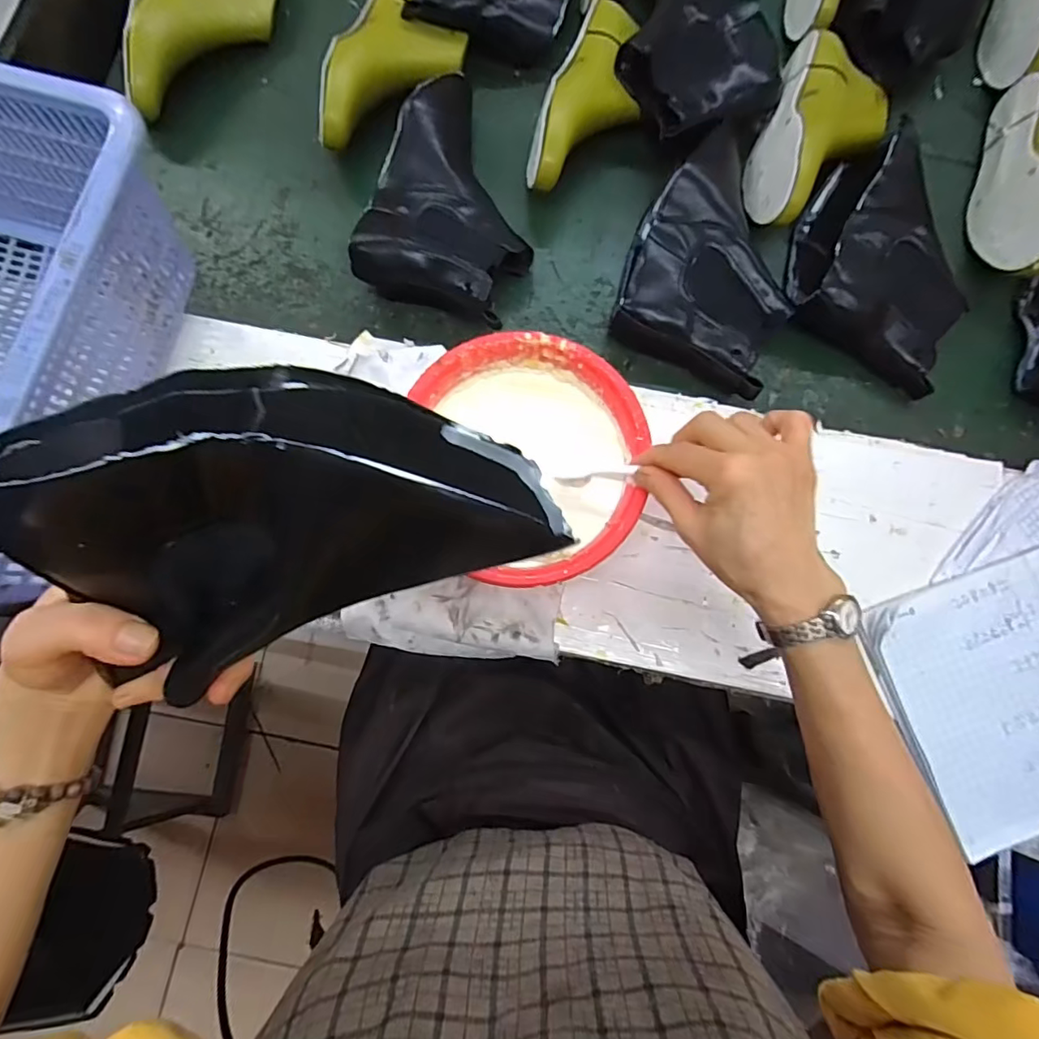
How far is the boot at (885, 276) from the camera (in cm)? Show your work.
Endpoints: (844, 159), (915, 400)
Real size ~ 24.1 cm
Size in pixels = sqrt((915 - 844)**2 + (400 - 159)**2) = 251 px
Focal length ~ 550 px
Distance = focal length * real size / size in pixels = 550 * 24.1 / 251 = 52.8 cm
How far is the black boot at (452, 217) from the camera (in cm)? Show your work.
Endpoints: (463, 77), (379, 295)
Real size ~ 23.2 cm
Size in pixels = sqrt((463 - 379)**2 + (295 - 77)**2) = 234 px
Distance = focal length * real size / size in pixels = 550 * 23.2 / 234 = 54.5 cm
